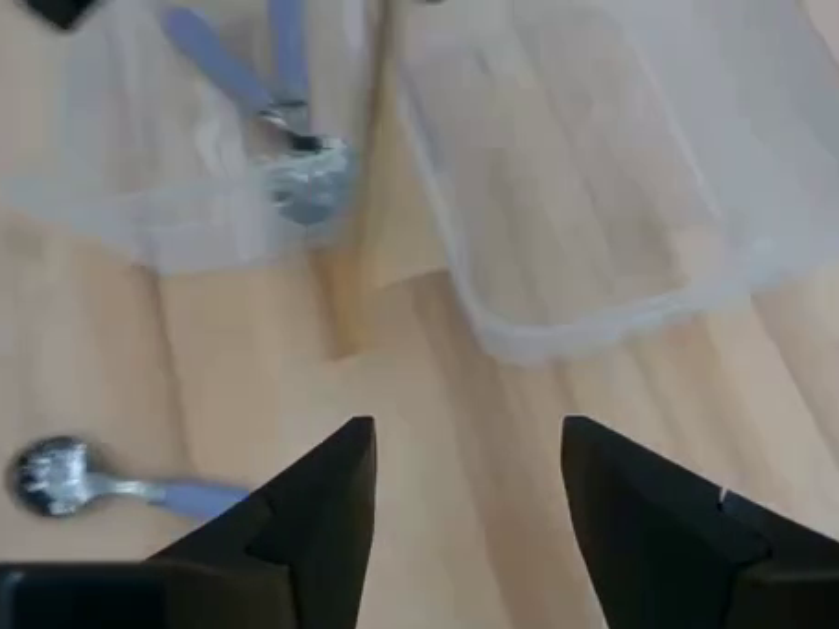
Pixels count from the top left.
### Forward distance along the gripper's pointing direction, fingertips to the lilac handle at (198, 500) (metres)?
around 0.117 m

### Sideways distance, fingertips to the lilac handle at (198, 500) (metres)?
left: 0.106 m

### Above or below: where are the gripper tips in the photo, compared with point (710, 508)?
above

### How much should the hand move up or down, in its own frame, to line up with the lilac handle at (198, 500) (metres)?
down: 0.100 m

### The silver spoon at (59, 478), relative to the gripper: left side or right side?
left

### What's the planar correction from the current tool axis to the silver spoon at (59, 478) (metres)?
left: 0.170 m / down: 0.096 m

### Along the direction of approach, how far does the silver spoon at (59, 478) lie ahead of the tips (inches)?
around 5.0 in

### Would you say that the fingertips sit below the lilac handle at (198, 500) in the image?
no

